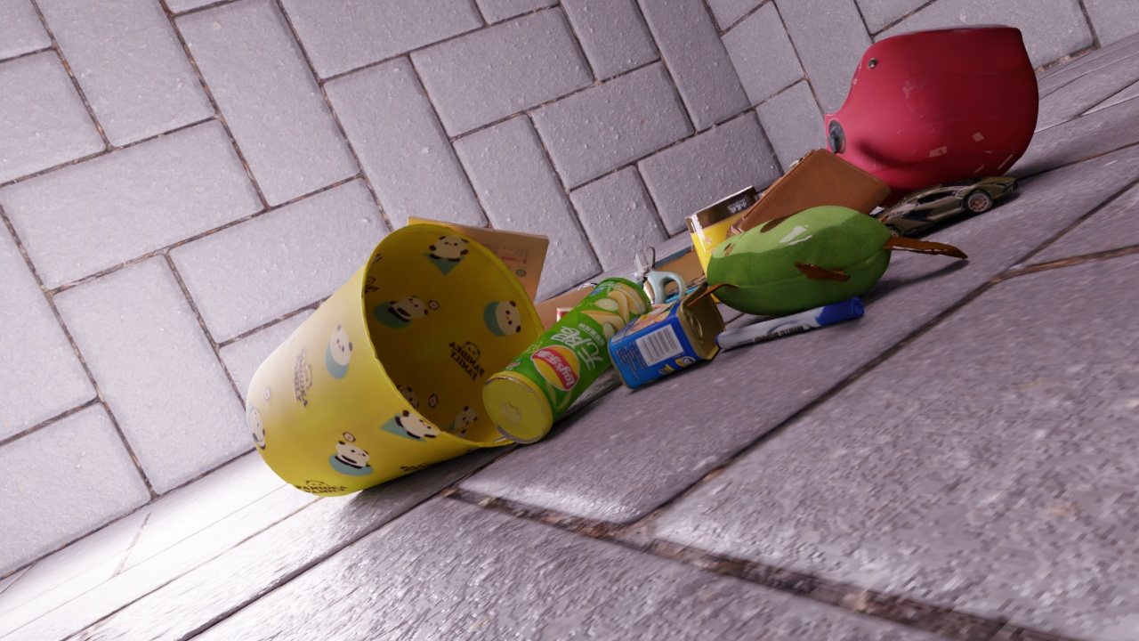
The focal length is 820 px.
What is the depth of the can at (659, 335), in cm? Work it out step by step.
Edge pixels: (617, 369), (720, 313)
True span across the line of sight ≈ 11.0 cm
Span in pixels = √((720 - 617)² + (369 - 313)²) = 117 px
Distance = focal length × true span / span in pixels = 820 × 11.0 / 117 = 77.1 cm
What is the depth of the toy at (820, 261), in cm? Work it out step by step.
Edge pixels: (735, 309), (945, 243)
True span across the line of sight ≈ 19.3 cm
Span in pixels = √((945 - 735)² + (309 - 243)²) = 220 px
Distance = focal length × true span / span in pixels = 820 × 19.3 / 220 = 71.9 cm
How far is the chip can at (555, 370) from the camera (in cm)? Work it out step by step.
Edge pixels: (497, 429), (641, 285)
True span across the line of sight ≈ 19.9 cm
Span in pixels = √((641 - 497)² + (429 - 285)²) = 204 px
Distance = focal length × true span / span in pixels = 820 × 19.9 / 204 = 80.0 cm
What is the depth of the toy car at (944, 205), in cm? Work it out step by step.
Edge pixels: (881, 222), (1016, 180)
True span across the line of sight ≈ 14.4 cm
Span in pixels = √((1016 - 881)² + (222 - 180)²) = 141 px
Distance = focal length × true span / span in pixels = 820 × 14.4 / 141 = 83.7 cm
